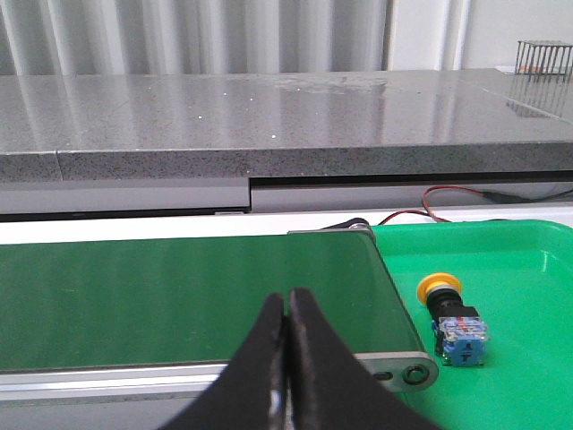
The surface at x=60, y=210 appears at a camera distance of 57.0cm.
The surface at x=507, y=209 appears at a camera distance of 58.4cm.
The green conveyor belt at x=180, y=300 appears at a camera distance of 31.3cm.
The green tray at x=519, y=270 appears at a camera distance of 45.7cm.
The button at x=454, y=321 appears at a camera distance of 34.3cm.
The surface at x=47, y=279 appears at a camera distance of 33.8cm.
